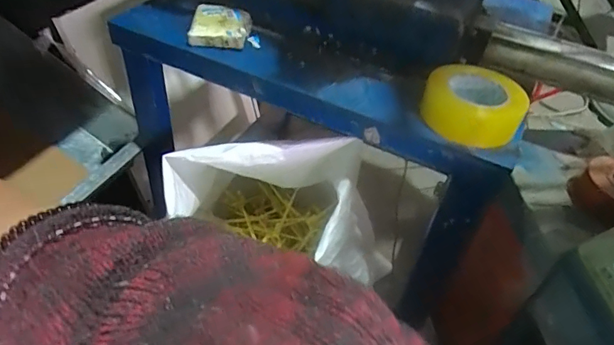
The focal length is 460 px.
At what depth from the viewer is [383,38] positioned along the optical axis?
702 millimetres

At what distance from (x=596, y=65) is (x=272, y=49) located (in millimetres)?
464

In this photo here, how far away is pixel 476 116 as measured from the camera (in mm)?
590

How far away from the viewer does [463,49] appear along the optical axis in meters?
0.665

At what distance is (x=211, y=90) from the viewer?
1.290 m

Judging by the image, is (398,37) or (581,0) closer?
(398,37)

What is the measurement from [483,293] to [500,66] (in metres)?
0.434

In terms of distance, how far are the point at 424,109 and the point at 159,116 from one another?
1.869 ft

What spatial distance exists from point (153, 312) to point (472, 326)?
873 mm

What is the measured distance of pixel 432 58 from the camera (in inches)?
25.55

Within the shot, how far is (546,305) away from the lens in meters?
0.569

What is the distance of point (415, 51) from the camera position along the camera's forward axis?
66.4 cm

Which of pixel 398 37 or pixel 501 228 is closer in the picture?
pixel 398 37

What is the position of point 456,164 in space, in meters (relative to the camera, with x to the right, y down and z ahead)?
(0.193, -0.010, 0.599)

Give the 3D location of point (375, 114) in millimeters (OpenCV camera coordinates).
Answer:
(94, -80, 637)

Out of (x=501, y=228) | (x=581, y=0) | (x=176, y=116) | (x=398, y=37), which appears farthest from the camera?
(x=581, y=0)

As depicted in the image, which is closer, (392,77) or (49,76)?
(392,77)

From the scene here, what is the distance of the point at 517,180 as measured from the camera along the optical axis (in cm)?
67.1

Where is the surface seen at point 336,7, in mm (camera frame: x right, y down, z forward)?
(45, -256, 717)

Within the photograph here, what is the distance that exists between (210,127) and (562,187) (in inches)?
39.76

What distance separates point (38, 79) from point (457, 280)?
958mm

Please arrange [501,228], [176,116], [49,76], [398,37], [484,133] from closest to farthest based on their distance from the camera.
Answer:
1. [484,133]
2. [398,37]
3. [501,228]
4. [49,76]
5. [176,116]

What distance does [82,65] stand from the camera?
97.0 centimetres
